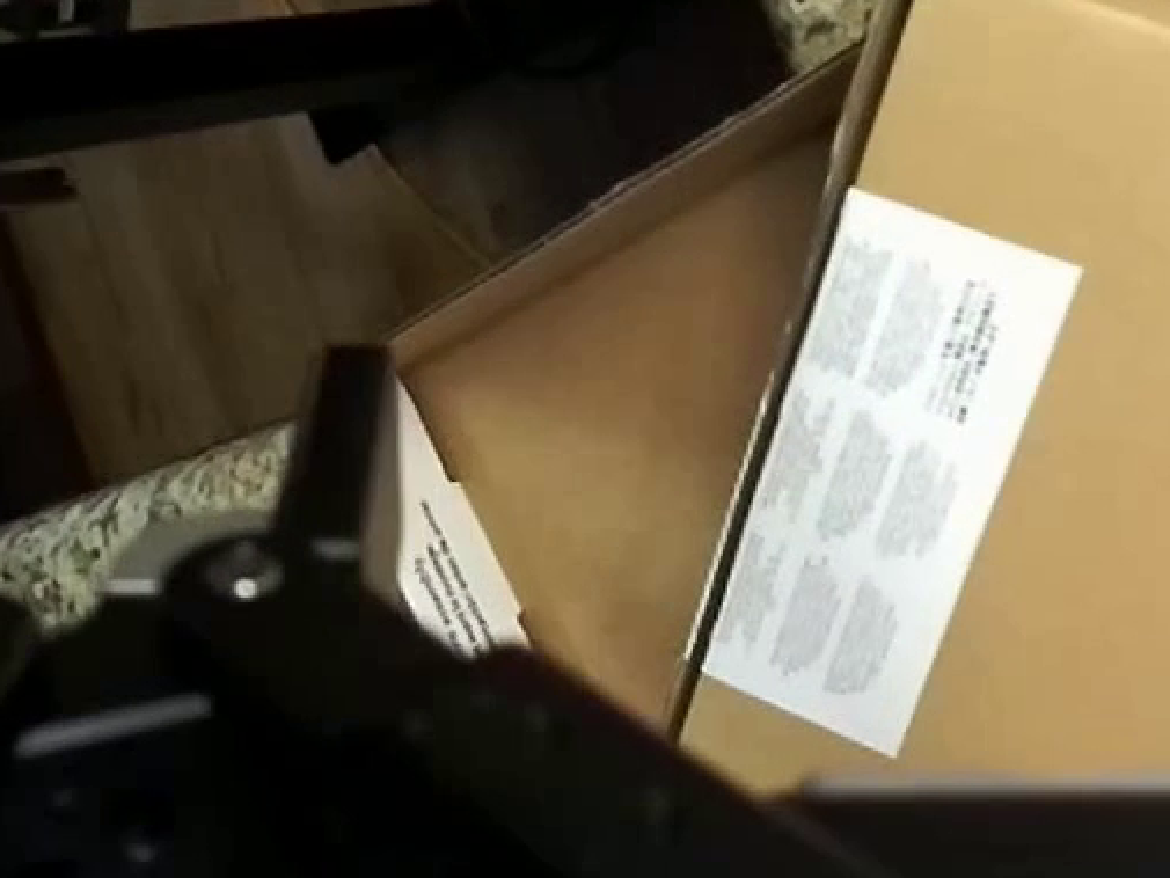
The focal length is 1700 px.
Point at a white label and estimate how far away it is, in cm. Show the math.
Position in the image: (941, 304)
Opposite edges: (773, 435), (989, 512)
Size in pixels = √((989 − 773)² + (512 − 435)²) = 229 px
Physical size ≈ 5.0 cm
Distance from the camera = focal length × physical size / size in pixels = 1700 × 5.0 / 229 = 37.1 cm
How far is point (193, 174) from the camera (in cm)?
173.2
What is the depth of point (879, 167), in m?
0.355
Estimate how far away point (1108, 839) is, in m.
0.094
